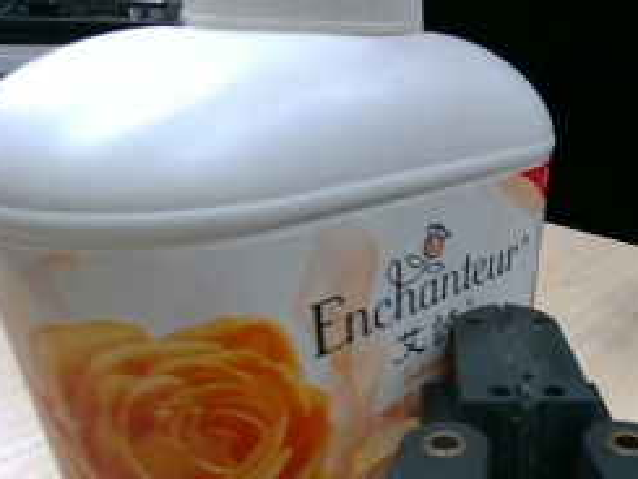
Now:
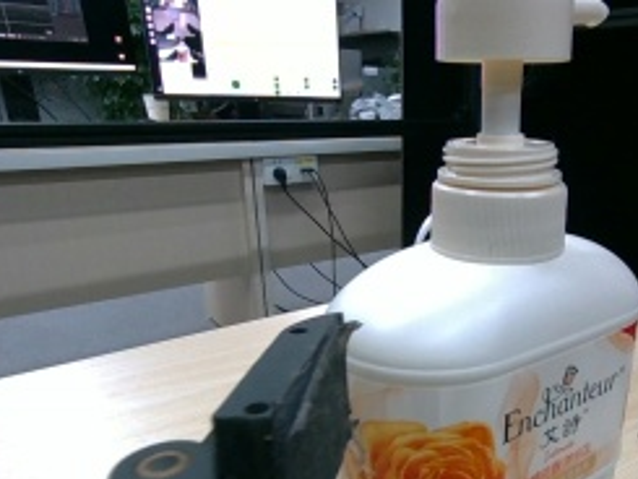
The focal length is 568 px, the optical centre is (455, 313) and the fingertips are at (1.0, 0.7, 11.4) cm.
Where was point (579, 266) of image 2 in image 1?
[445, 56]
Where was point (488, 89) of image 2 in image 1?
out of view
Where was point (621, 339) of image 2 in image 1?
[520, 190]
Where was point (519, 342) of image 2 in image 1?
[327, 167]
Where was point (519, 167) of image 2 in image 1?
out of view
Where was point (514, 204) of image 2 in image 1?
out of view
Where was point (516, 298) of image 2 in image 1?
[329, 88]
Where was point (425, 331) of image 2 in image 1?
[123, 138]
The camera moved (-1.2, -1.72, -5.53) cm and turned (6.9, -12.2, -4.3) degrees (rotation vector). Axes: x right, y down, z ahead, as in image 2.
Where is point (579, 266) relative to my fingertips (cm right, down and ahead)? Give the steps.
Same point in image 1: (445, 56)
Lens distortion: small
Without the rotation = (445, 56) rotated by (-6.9, 12.2, 4.3) degrees = (582, 134)
Parallax in y = 134 - 266 = -132 px
Pixels from centre = 134 - 313 = -179 px
Depth = (focal length * move down - pixels from centre * move ahead) / parallax = (568 * (-1.72) - (-179) * (-5.53)) / (-132) = (-976.96 - 989.87) / (-132) = -1966.83 / (-132) = 14.9 cm
Right of the camera = (x - centre x) * depth / focal length = (579 - 455) * 14.9 / 568 = 3.3 cm
Down from the camera = (y - centre y) * depth / focal length = (266 - 313) * 14.9 / 568 = -1.2 cm
Offset = (right, down, depth) - fingertips = (3.3, -1.2, 14.9) - (1.0, 0.7, 11.4) = (2.3, -1.9, 3.5) cm
Between the fingers? no
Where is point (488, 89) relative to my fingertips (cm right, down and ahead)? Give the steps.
Same point in image 1: out of view, so can't triangulate
Estimated depth ~ 13.4 cm
Right of the camera = (x - centre x) * depth / focal length = (488 - 455) * 13.4 / 568 = 0.8 cm
Down from the camera = (y - centre y) * depth / focal length = (89 - 313) * 13.4 / 568 = -5.3 cm
Offset = (right, down, depth) - fingertips = (0.8, -5.3, 13.4) - (1.0, 0.7, 11.4) = (-0.2, -6.0, 2.0) cm
Between the fingers? no
